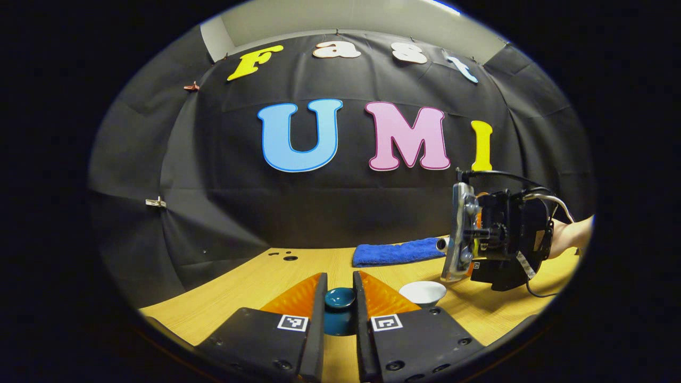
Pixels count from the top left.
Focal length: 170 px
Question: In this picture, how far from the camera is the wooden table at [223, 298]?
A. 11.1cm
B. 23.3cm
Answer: B

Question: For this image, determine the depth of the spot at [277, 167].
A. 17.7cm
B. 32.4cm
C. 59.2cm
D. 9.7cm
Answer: C

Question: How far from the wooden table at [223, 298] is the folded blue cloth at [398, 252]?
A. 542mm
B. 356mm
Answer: A

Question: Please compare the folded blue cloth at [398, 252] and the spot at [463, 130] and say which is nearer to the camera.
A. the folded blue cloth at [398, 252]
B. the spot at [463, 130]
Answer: A

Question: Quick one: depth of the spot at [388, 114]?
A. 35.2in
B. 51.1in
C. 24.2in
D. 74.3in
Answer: C

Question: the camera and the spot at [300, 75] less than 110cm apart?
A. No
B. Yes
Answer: B

